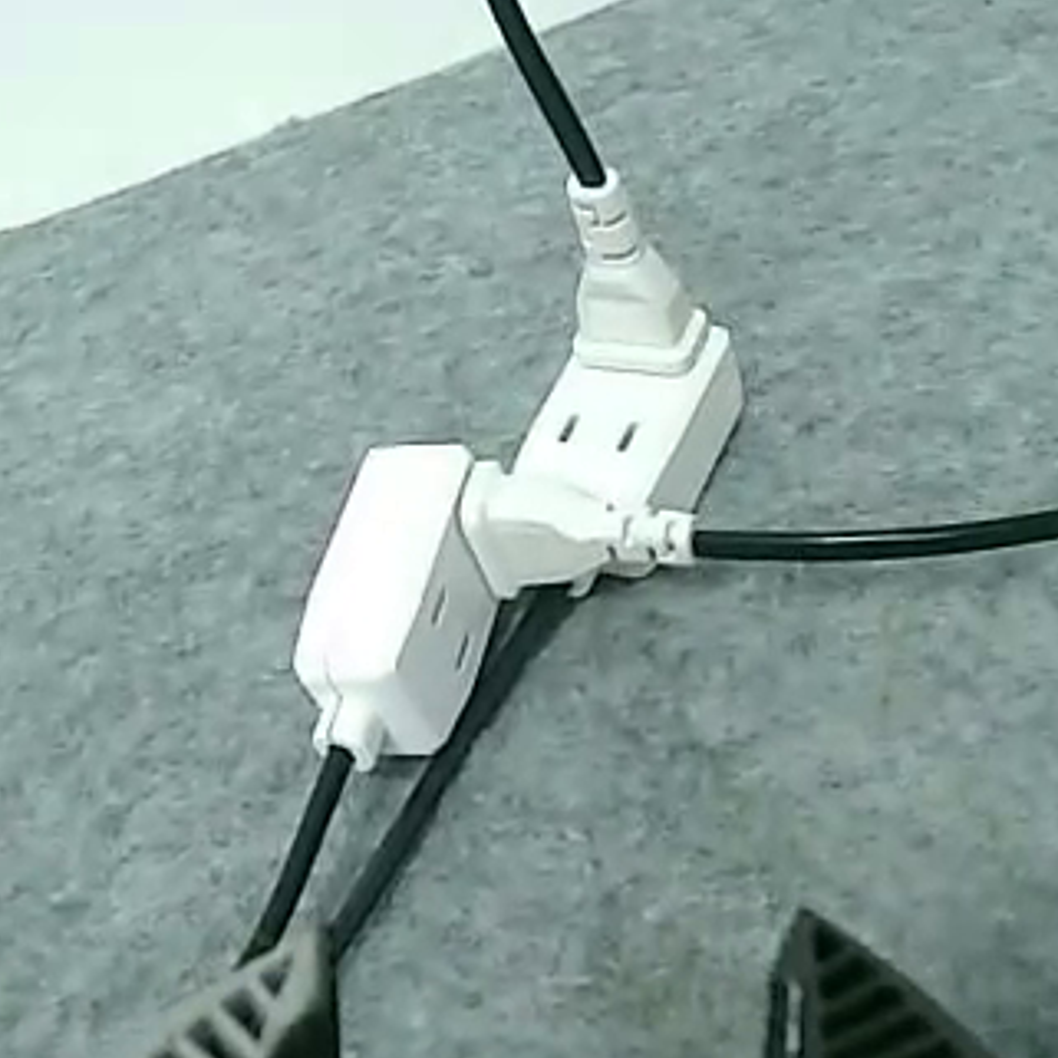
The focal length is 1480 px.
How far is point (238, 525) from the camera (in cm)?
31.6
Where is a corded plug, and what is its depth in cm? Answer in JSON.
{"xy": [403, 608], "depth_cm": 23.9}
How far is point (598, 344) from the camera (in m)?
0.28
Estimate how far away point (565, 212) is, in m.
0.36
